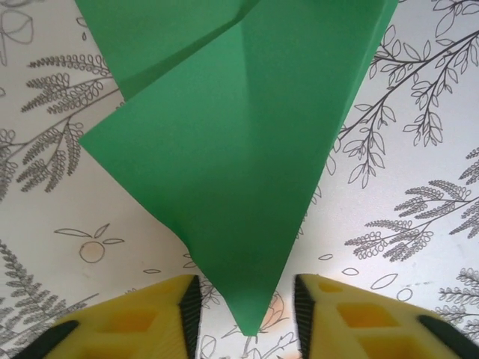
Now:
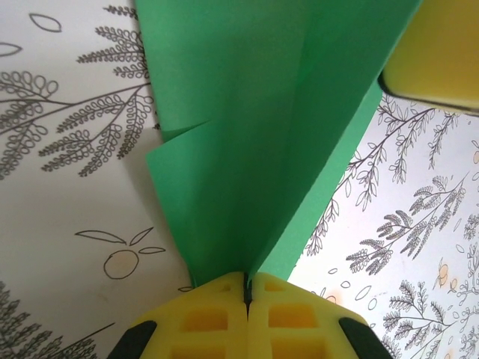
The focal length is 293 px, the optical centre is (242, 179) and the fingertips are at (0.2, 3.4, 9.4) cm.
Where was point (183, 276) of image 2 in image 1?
[147, 260]
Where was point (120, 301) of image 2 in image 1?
[99, 279]
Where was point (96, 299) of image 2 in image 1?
[81, 276]
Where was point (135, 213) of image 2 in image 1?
[93, 212]
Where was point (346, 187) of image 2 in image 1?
[328, 164]
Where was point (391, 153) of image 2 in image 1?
[403, 110]
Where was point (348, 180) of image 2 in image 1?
[329, 156]
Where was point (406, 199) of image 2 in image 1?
[448, 164]
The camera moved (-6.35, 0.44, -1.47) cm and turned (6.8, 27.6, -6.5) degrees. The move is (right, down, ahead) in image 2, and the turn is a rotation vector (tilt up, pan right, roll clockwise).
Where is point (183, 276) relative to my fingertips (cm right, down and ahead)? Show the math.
In image 1: (147, 260)
Lens distortion: small
With the camera's turn undone = (147, 260) rotated by (-6.8, -27.6, 6.5) degrees = (-86, 312)
Parallax in x = -86 − 183 = -269 px
Pixels from centre = -86 − 242 = -328 px
Depth = (focal length × move right − pixels from centre × move ahead) / parallax = (293 × (-6.35) − (-328) × (-1.47)) / (-269) = (-1860.55 − 482.16) / (-269) = -2342.71 / (-269) = 8.7 cm
Right of the camera = (x − centre x) × depth / focal length = (183 − 242) × 8.7 / 293 = -1.8 cm
Down from the camera = (y − centre y) × depth / focal length = (276 − 179) × 8.7 / 293 = 2.9 cm
Offset = (right, down, depth) − fingertips = (-1.8, 2.9, 8.7) − (0.2, 3.4, 9.4) = (-2.0, -0.5, -0.7) cm
Would closing now pinch that exact spot? yes
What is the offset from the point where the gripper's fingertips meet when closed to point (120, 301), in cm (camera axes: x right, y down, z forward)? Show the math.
In image 1: (99, 279)
Lens distortion: small
With the camera's turn undone = (99, 279) rotated by (-6.8, -27.6, 6.5) degrees = (-202, 351)
Parallax in x = -202 − 120 = -322 px
Pixels from centre = -202 − 242 = -444 px
Depth = (focal length × move right − pixels from centre × move ahead) / parallax = (293 × (-6.35) − (-444) × (-1.47)) / (-322) = (-1860.55 − 652.68) / (-322) = -2513.23 / (-322) = 7.8 cm
Right of the camera = (x − centre x) × depth / focal length = (120 − 242) × 7.8 / 293 = -3.2 cm
Down from the camera = (y − centre y) × depth / focal length = (301 − 179) × 7.8 / 293 = 3.2 cm
Offset = (right, down, depth) − fingertips = (-3.2, 3.2, 7.8) − (0.2, 3.4, 9.4) = (-3.4, -0.2, -1.6) cm
Would closing now pinch that exact spot? maybe
